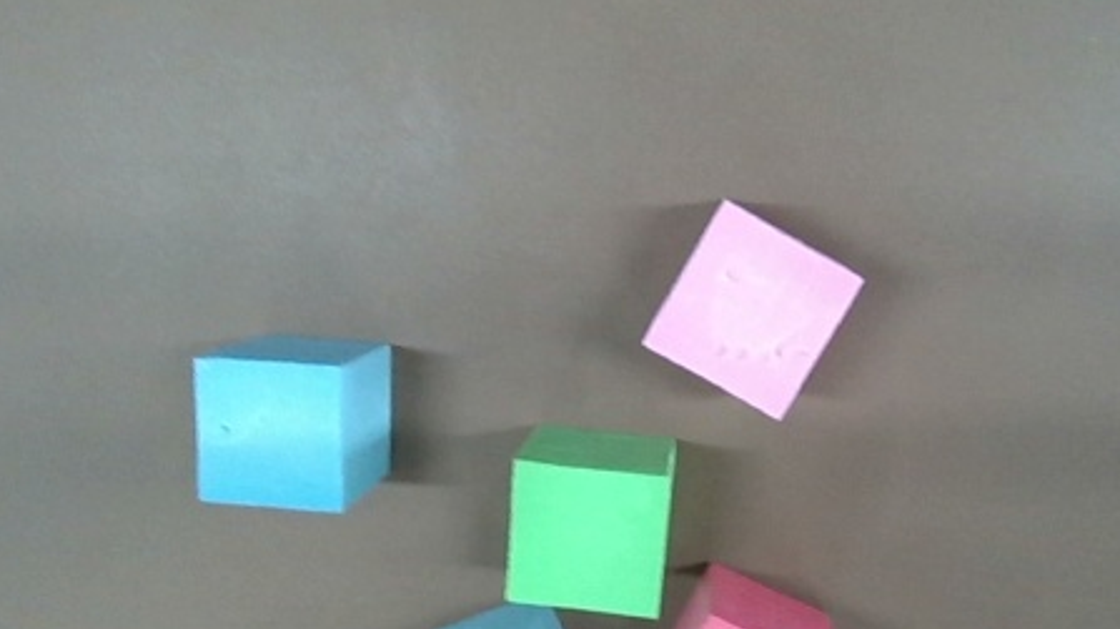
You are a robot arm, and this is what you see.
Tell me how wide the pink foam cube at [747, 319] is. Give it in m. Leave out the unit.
0.060

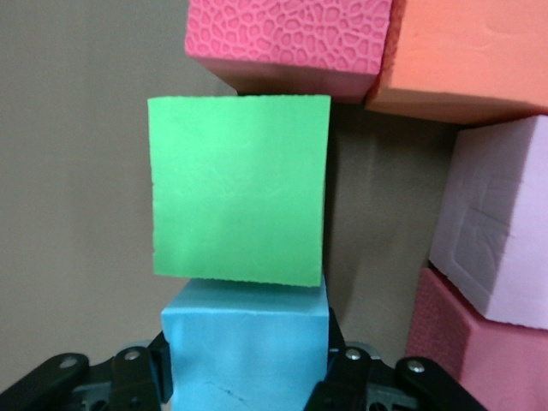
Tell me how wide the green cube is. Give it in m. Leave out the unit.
0.057

